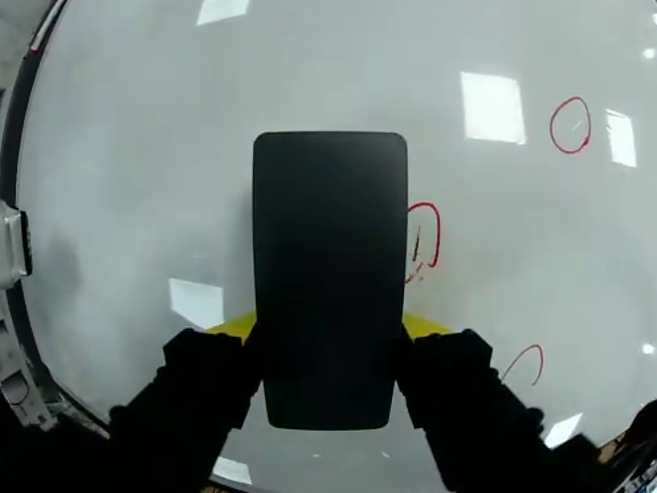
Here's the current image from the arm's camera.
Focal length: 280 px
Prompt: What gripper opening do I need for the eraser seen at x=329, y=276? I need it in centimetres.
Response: Approx. 4.8 cm.

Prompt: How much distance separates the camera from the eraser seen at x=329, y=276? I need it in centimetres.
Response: Approx. 8.5 cm.

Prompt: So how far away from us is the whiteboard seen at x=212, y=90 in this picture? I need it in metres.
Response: Approx. 0.139 m.

